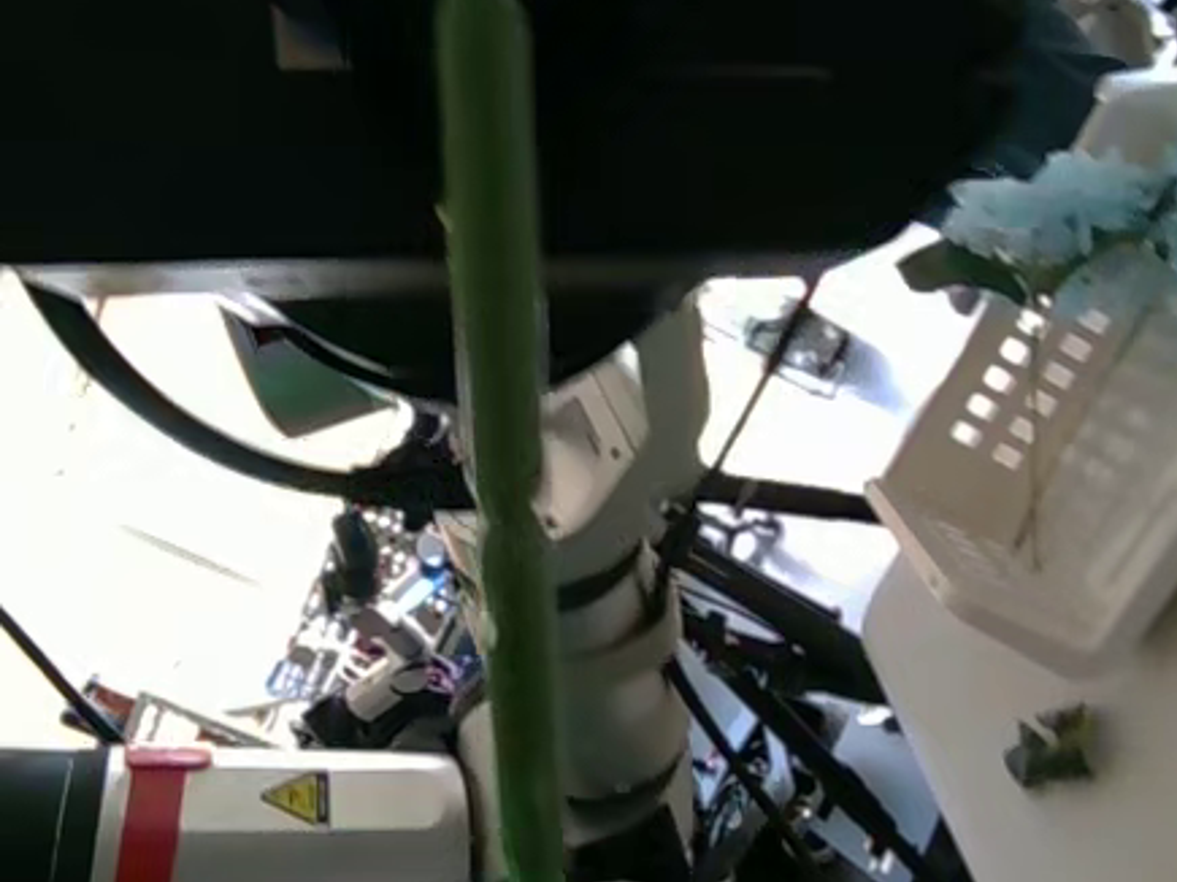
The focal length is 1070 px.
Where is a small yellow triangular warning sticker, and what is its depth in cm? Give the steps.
Position in the image: (309, 796)
Edges: (263, 799), (328, 799)
Span in the image = 328 - 263 = 65 px
True span ~ 2.4 cm
Distance from the camera = focal length * true span / span in the image = 1070 * 2.4 / 65 = 39.5 cm
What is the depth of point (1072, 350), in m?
0.83
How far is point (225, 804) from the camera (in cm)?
39.8
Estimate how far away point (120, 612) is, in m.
4.39
